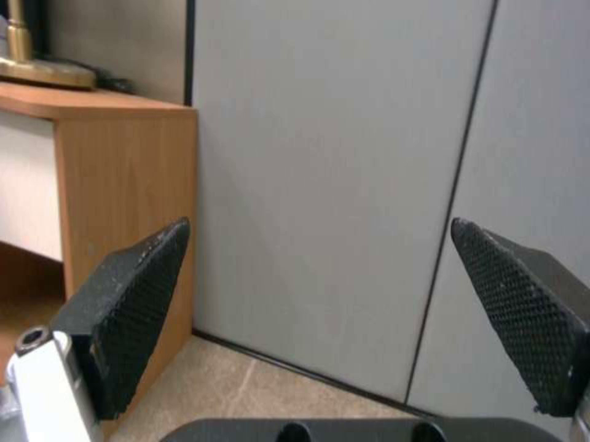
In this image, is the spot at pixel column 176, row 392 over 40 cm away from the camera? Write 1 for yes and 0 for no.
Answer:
1
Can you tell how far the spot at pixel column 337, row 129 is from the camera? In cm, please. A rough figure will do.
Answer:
I'd estimate 57 cm.
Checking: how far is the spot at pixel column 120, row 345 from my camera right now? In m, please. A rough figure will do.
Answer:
It's 0.08 m away.
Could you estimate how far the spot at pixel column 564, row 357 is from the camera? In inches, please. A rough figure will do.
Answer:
About 3 in.
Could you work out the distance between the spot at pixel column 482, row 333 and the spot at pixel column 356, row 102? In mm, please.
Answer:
About 420 mm apart.
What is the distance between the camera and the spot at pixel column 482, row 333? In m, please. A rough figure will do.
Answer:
The camera is 0.58 m from the spot at pixel column 482, row 333.
